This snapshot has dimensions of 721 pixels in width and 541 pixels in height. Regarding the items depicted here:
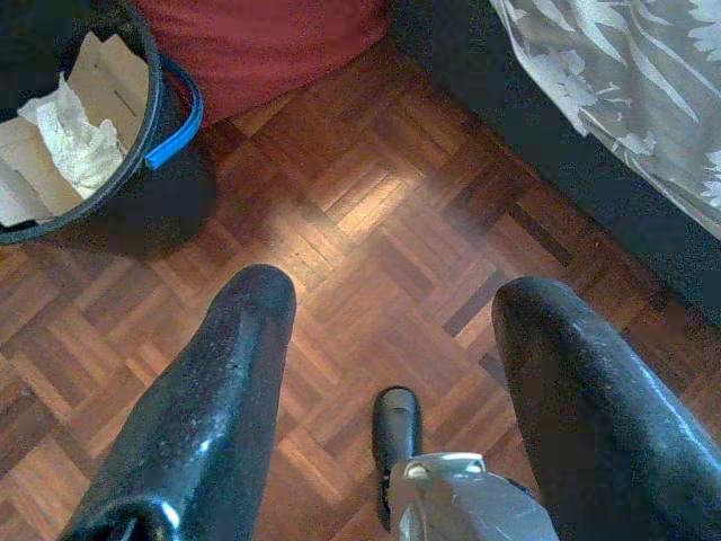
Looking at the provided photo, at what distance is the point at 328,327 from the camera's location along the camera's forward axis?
679mm

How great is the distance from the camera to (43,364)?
688 mm

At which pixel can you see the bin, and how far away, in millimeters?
[69, 125], 558 millimeters

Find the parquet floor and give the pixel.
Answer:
(373, 214)

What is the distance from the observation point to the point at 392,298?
2.241 ft

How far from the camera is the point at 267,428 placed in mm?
77

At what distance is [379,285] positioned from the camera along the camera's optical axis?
686 millimetres

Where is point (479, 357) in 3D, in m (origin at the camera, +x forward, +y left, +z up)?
(0.666, -0.177, -0.135)

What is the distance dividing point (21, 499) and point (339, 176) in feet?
2.157

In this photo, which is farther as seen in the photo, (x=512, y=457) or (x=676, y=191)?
(x=512, y=457)

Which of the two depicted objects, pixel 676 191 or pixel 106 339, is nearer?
pixel 676 191

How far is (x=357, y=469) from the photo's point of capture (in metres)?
0.648

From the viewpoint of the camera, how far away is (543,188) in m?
0.699

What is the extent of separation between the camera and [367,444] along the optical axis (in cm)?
65.4

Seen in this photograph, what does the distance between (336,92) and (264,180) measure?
0.182 meters

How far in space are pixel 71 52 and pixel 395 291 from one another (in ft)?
1.664

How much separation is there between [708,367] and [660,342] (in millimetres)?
74

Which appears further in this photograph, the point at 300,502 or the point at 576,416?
the point at 300,502

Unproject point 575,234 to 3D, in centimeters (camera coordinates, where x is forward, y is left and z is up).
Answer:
(68.9, -32.9, 4.6)
